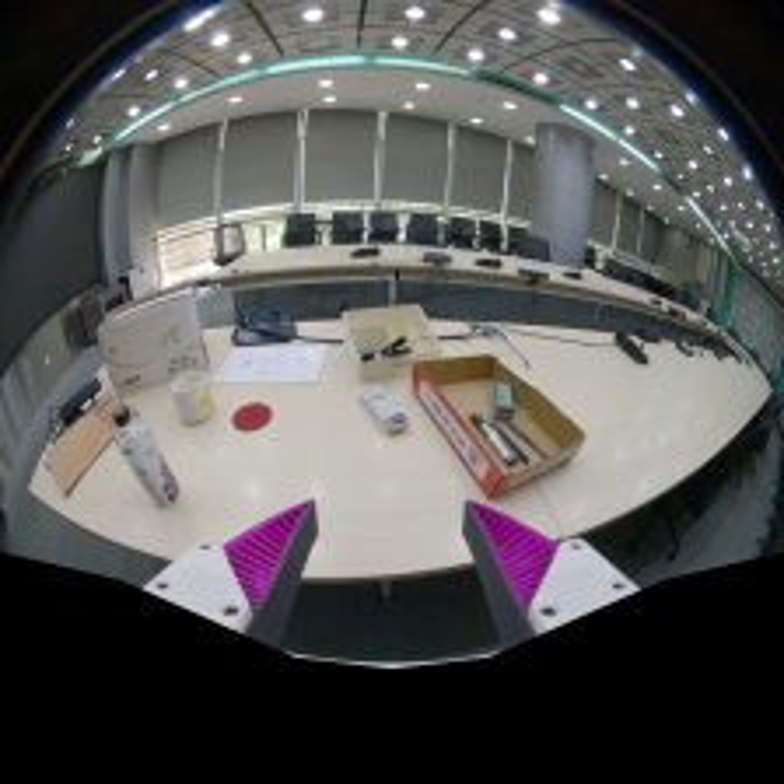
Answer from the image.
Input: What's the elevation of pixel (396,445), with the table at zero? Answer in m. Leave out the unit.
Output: 0.000
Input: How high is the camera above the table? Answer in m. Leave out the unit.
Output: 0.409
